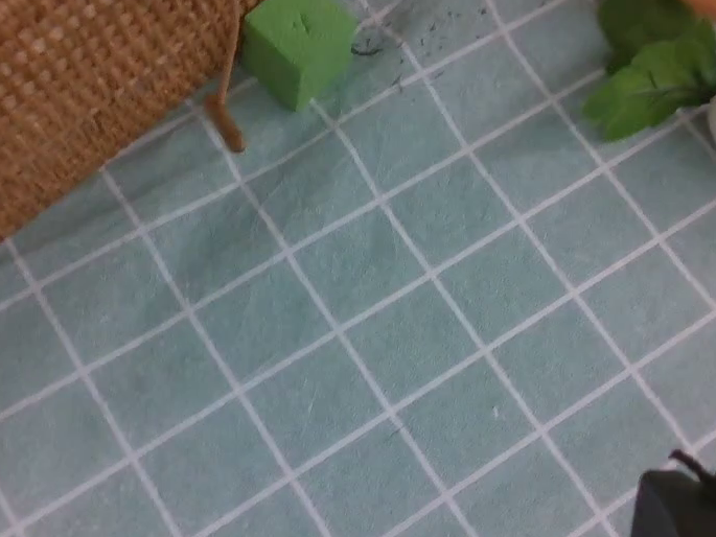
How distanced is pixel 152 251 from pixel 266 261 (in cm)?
4.8

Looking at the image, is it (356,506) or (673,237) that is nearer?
(356,506)

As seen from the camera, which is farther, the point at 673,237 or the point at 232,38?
the point at 673,237

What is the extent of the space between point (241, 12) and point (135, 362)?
0.150m

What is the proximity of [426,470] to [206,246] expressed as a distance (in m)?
0.130

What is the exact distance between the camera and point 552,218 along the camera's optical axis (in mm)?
418

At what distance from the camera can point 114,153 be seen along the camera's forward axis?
404 mm

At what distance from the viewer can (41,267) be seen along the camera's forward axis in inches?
15.07

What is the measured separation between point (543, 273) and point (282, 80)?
0.139 meters

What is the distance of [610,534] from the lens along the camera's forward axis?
1.228ft

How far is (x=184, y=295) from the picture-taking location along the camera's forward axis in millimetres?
388

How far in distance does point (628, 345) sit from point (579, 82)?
0.125 meters

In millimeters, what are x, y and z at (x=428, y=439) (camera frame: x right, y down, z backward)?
(28, 69, -379)

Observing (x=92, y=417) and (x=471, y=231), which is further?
(x=471, y=231)

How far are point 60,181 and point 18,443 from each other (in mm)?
107

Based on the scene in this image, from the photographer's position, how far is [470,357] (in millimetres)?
392

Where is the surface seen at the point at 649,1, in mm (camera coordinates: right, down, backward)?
(129, -119, -430)

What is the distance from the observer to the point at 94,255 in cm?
38.6

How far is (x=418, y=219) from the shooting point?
410 mm

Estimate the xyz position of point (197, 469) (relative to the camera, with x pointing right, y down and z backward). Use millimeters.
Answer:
(-63, 79, -365)

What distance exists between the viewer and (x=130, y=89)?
372 mm
